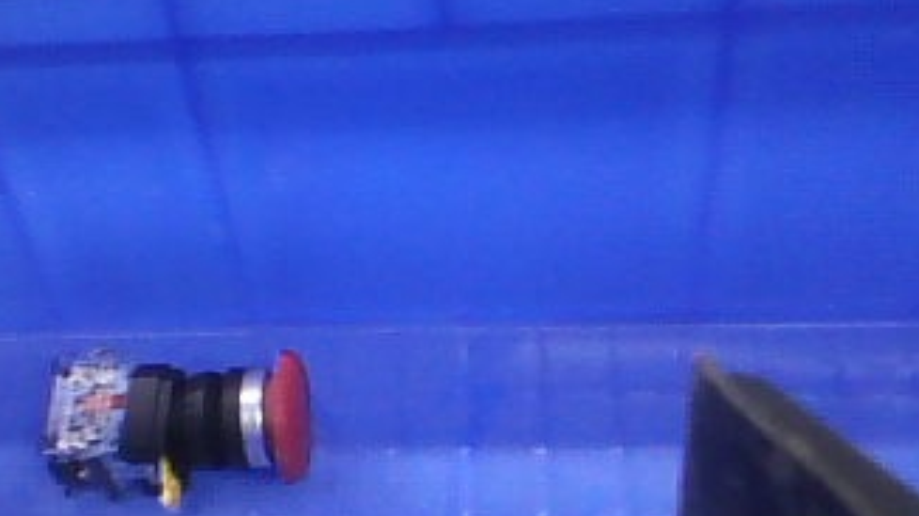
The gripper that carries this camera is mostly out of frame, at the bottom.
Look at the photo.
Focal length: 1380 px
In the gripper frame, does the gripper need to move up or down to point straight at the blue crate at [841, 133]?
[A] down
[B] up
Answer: [A]
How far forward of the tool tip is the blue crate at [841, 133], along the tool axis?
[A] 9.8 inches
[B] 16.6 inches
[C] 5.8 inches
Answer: [A]
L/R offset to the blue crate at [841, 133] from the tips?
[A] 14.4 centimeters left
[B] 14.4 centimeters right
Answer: [B]
